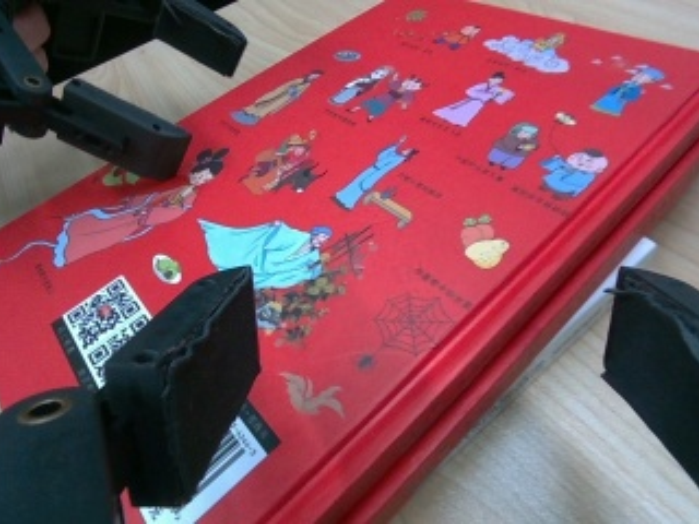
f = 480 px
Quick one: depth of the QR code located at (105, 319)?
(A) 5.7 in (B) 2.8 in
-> (A)
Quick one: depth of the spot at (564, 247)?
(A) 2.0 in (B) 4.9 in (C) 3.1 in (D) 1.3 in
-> (B)
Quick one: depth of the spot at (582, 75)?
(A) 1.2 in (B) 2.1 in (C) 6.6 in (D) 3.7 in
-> (C)
